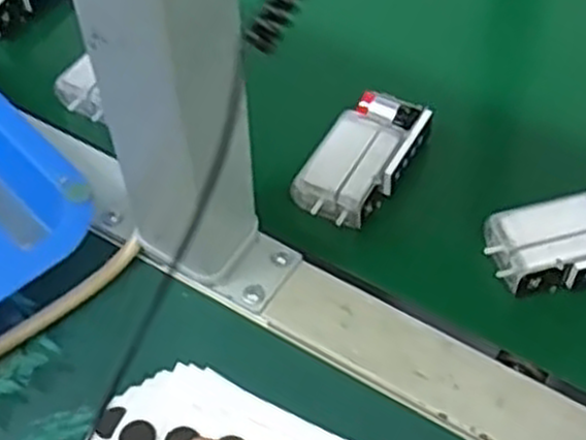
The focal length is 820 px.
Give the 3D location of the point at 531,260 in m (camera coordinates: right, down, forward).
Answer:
(0.111, 0.019, 0.373)

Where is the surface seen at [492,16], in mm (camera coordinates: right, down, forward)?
(187, -189, 770)

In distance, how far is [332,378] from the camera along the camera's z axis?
0.363 meters

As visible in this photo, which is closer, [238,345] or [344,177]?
[238,345]

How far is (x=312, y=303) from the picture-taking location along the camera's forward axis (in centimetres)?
38.4

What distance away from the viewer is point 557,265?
0.372m

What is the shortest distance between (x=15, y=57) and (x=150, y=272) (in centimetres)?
20.1

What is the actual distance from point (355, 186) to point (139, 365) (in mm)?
135

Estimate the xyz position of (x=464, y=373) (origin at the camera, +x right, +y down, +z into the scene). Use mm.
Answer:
(77, 69, 358)

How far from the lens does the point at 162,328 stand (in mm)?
375

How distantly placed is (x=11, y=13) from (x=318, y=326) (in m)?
0.279

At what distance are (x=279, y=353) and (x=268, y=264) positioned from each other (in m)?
0.047

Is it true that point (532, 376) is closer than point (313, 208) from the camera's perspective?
Yes

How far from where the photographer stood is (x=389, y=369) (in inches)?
14.28

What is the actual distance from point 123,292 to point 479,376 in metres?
0.170

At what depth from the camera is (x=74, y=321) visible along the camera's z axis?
381mm

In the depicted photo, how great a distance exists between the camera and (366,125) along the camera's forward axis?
42.8cm

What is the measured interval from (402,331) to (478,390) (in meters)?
0.043

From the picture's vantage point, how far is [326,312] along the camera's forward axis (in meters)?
0.381

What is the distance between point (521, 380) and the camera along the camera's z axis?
0.356 m

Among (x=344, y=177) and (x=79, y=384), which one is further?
(x=344, y=177)
